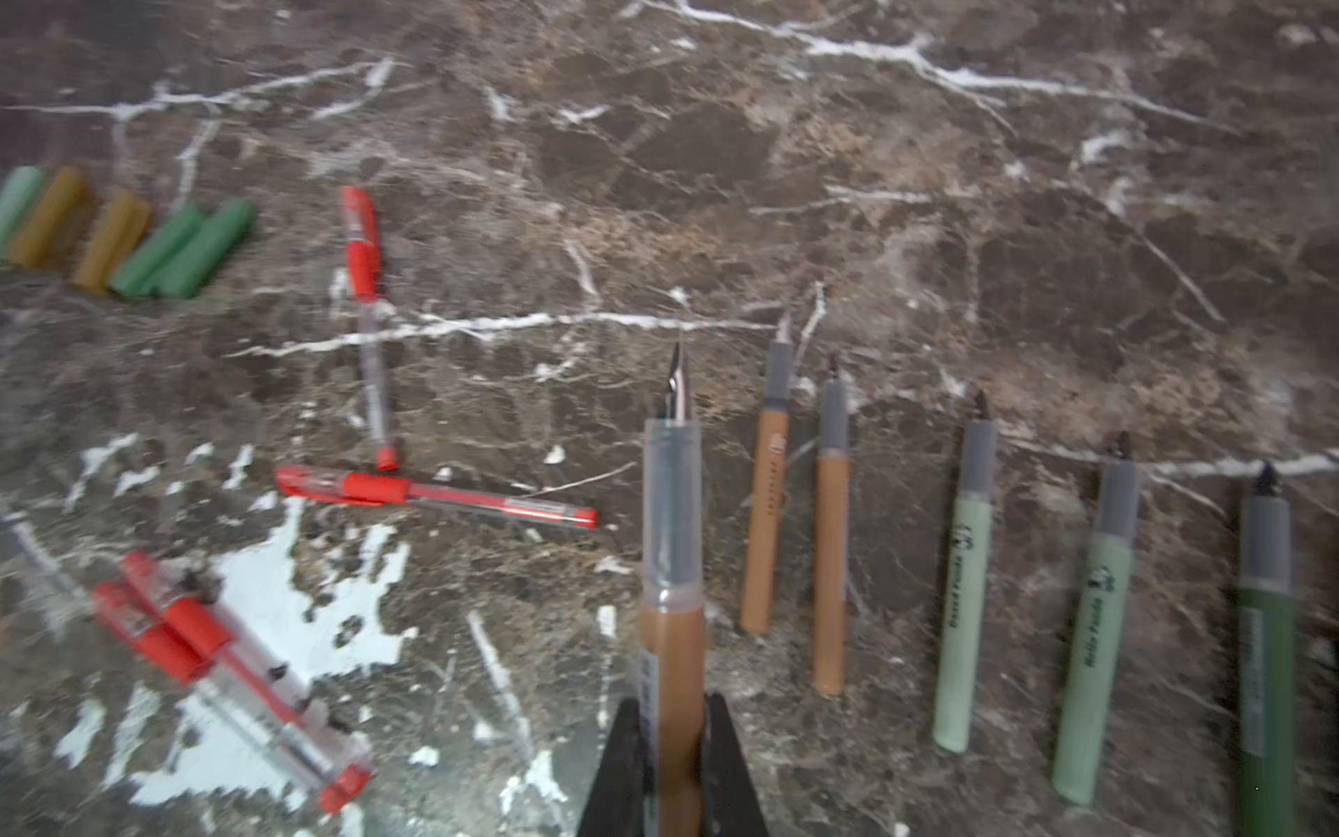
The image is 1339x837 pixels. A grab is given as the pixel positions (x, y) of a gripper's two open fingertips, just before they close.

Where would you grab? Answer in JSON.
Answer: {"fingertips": [[172, 316], [261, 195]]}

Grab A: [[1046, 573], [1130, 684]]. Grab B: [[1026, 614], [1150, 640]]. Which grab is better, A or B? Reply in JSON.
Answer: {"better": "B", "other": "slips"}

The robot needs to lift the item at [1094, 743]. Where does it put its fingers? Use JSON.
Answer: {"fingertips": [[1041, 583], [1143, 623]]}

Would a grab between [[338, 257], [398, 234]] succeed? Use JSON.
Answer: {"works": true}

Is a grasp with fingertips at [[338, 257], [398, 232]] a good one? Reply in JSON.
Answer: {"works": true}

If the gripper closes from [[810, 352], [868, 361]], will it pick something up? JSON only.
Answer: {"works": false, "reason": "misses"}

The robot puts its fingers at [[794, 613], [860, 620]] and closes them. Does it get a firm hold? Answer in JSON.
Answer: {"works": true}

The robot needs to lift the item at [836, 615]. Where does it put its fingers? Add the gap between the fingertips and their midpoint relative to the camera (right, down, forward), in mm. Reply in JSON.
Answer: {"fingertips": [[799, 515], [859, 527]], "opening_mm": 24, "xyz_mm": [66, 38, 187]}

